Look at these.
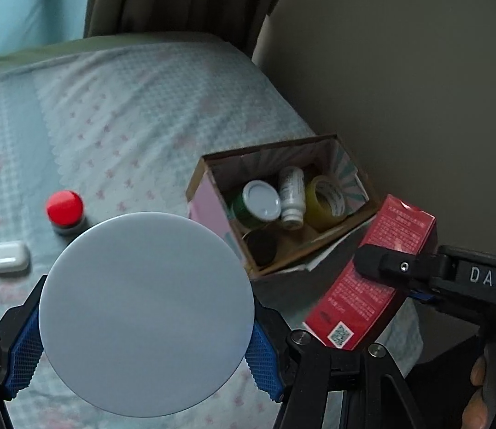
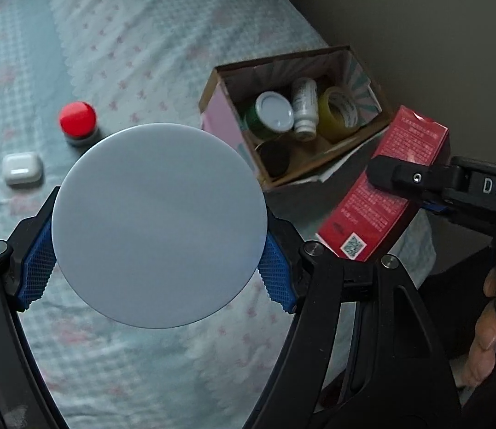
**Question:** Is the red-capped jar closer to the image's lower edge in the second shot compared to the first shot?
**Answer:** no

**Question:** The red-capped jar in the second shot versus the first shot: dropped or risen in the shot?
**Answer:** risen

